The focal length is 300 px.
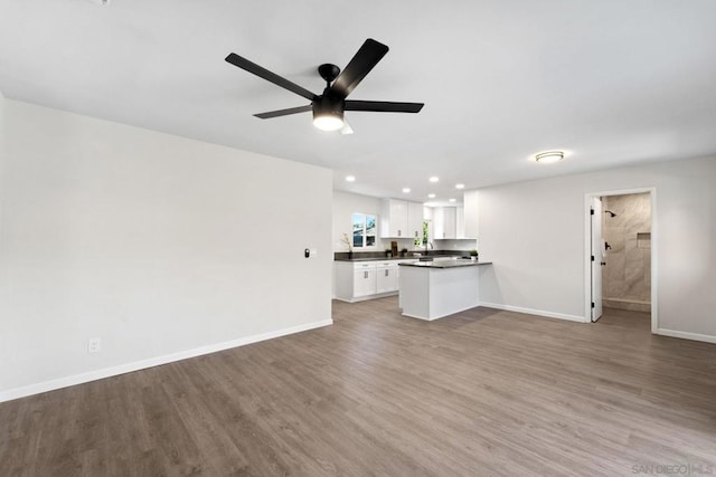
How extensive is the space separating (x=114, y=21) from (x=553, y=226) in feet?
19.7

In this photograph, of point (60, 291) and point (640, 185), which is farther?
point (640, 185)

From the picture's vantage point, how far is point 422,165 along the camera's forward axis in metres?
4.49

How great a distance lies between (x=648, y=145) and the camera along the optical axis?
11.6 feet

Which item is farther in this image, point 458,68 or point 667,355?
point 667,355

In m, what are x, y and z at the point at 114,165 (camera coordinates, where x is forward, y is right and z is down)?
(2.95, -2.42, -0.72)

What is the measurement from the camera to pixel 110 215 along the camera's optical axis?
291 cm

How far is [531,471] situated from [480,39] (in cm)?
249

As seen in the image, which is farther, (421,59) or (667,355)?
(667,355)

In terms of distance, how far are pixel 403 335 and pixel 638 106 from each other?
345cm

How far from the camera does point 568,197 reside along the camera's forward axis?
5.02 metres

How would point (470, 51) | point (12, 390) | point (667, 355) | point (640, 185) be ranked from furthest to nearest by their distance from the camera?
point (640, 185) → point (667, 355) → point (12, 390) → point (470, 51)

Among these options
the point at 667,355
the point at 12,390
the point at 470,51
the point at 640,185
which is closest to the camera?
the point at 470,51

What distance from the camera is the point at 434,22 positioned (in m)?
1.59

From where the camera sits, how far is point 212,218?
3.53 meters

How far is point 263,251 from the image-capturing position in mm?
3971

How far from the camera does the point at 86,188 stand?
2809 millimetres

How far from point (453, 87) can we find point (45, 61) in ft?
9.26

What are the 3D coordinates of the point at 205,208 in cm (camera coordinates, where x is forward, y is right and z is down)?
(348, -179, -35)

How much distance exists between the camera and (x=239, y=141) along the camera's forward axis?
347 centimetres

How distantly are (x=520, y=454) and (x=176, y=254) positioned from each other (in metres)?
3.54

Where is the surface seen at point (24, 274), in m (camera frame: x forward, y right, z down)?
(2.53, -2.84, 0.30)

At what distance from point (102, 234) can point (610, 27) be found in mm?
4187
